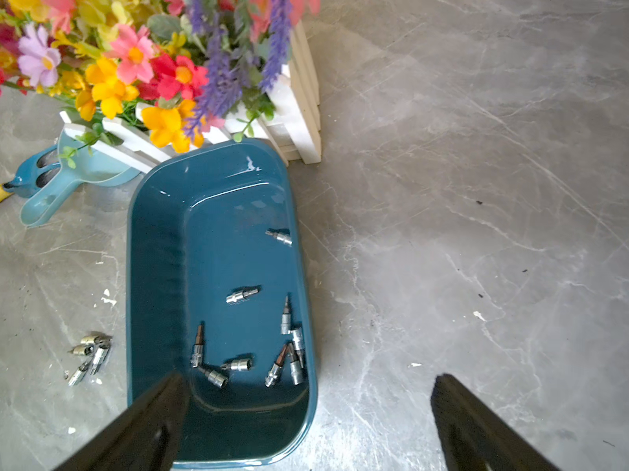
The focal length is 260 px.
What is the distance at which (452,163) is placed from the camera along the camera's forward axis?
266mm

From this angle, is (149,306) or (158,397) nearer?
(158,397)

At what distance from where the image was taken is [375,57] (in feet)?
0.997

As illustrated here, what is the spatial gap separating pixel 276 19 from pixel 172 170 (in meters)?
0.190

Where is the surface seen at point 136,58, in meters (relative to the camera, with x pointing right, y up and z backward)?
(-0.105, 0.097, -0.153)

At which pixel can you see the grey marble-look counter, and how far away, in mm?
[491, 205], 252 mm

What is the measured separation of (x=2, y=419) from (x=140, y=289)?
29.0 cm

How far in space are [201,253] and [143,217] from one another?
6.8 cm

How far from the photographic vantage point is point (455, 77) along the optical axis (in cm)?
28.1

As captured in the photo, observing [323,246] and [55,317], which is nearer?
[323,246]

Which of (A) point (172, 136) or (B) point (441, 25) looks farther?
(B) point (441, 25)

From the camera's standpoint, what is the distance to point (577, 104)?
253mm

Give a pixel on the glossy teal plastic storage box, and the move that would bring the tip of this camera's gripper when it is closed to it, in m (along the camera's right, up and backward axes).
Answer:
(155, 285), offset (-0.160, 0.003, -0.169)

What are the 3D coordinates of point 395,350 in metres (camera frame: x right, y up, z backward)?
(0.074, -0.099, -0.247)

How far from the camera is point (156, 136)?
152mm

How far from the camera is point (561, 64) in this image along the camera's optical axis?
26.2cm

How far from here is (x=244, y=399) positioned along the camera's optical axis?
260mm

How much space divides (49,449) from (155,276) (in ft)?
0.808

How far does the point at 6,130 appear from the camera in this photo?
414 millimetres
